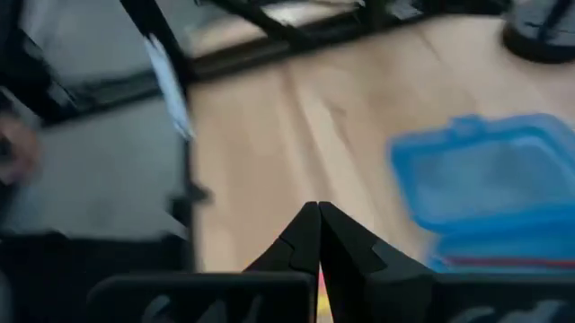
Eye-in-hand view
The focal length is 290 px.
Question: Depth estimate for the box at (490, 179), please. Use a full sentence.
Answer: The estimated depth of the box at (490, 179) from the camera is 34.8 cm.

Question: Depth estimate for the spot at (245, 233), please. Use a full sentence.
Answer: The estimated depth of the spot at (245, 233) from the camera is 36.2 cm.

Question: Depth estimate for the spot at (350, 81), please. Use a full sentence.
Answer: The estimated depth of the spot at (350, 81) from the camera is 46.8 cm.

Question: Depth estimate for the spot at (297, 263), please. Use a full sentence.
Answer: The estimated depth of the spot at (297, 263) from the camera is 6.2 cm.

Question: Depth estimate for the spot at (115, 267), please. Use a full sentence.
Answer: The estimated depth of the spot at (115, 267) from the camera is 37.4 cm.

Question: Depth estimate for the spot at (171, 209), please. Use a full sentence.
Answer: The estimated depth of the spot at (171, 209) from the camera is 39.7 cm.

